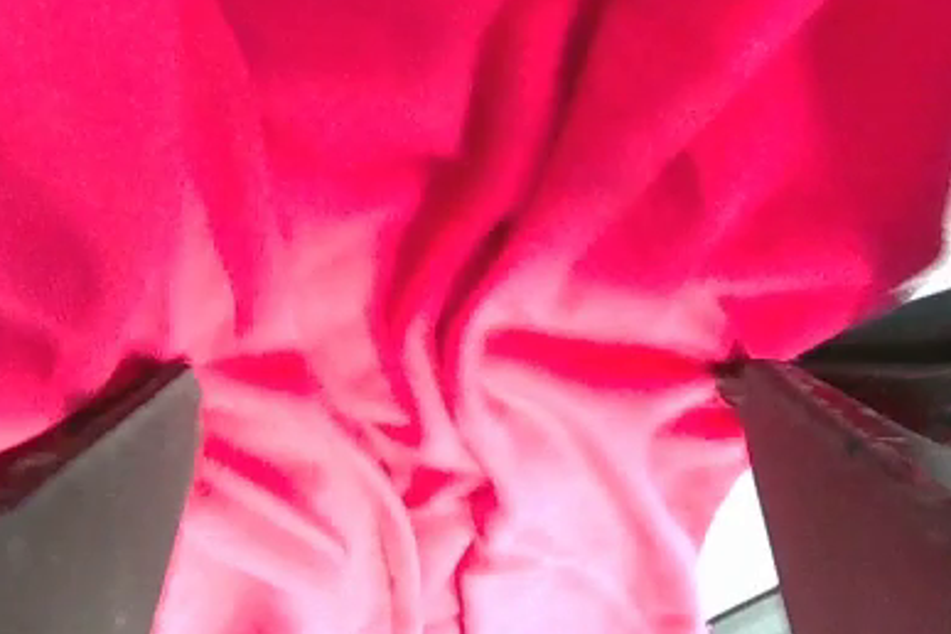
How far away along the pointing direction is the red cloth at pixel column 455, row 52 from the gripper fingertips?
0.020 m
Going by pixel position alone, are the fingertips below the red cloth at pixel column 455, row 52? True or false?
True
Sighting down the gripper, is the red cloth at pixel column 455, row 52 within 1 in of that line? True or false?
False
